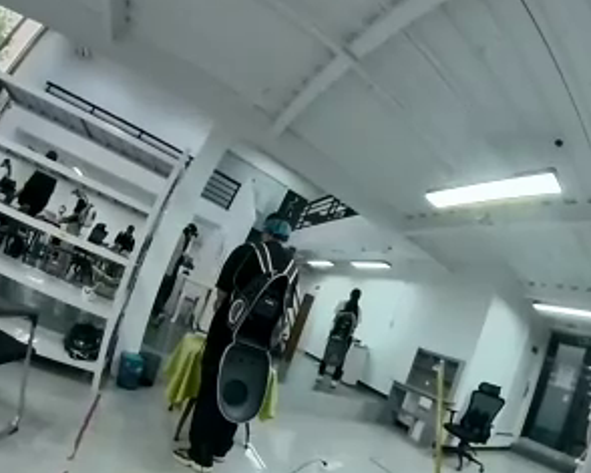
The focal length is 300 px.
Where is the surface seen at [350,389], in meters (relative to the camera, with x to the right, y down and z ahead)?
(0.672, 2.163, 3.960)

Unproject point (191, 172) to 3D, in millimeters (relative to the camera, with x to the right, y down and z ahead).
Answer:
(-948, -595, 3031)

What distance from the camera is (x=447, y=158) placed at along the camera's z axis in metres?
2.434

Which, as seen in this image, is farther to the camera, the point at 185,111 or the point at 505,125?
the point at 185,111

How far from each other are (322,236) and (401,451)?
12.558ft

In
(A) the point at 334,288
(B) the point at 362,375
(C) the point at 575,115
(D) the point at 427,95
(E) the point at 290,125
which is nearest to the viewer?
(C) the point at 575,115

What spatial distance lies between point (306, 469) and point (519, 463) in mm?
3370

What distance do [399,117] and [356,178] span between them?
121.8 cm

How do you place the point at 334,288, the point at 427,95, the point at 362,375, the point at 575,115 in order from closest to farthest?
the point at 575,115 → the point at 427,95 → the point at 362,375 → the point at 334,288

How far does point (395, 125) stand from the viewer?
250.0cm

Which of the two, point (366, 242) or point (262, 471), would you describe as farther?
point (366, 242)

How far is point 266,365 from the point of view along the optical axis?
5.647 feet

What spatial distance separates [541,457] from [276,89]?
592.4 cm

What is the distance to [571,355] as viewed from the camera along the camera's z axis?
3.061 meters

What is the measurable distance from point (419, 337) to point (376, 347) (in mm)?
813

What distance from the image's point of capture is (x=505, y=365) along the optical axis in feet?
10.662

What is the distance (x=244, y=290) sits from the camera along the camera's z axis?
5.763 ft

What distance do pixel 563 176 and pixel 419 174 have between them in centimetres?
137.1

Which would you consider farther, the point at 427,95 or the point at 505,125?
the point at 427,95

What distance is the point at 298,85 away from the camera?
8.735 ft

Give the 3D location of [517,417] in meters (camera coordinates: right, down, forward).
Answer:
(3.366, 2.811, 3.250)

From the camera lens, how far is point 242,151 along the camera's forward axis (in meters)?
8.210

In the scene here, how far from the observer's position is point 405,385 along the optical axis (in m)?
3.346
